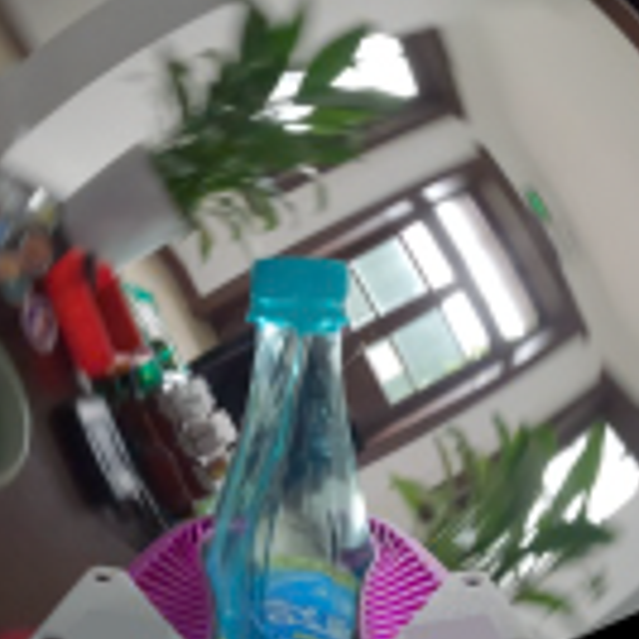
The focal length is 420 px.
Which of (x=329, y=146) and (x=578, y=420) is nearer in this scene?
(x=329, y=146)

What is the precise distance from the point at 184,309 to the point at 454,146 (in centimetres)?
277.4

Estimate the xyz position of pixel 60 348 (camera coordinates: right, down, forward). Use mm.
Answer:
(-279, 28, 390)

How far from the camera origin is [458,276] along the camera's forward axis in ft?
12.00

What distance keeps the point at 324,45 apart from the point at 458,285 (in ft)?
11.09

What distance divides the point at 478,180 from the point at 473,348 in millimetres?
1555

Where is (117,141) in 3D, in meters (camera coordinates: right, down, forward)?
(-0.689, -0.636, 1.251)

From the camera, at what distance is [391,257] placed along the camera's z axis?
376.1cm

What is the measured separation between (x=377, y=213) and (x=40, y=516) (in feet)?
11.20

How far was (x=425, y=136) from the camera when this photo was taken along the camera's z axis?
11.233 ft

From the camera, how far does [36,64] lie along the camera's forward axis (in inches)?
38.44

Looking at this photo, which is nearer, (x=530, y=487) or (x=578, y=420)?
(x=530, y=487)

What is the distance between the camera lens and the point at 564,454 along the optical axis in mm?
2988

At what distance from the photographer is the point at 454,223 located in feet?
12.16

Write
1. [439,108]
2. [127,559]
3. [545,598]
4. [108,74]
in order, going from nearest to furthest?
[127,559], [545,598], [108,74], [439,108]

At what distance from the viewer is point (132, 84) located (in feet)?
3.44

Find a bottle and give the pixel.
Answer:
[290, 506]

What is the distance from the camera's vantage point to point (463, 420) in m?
3.32
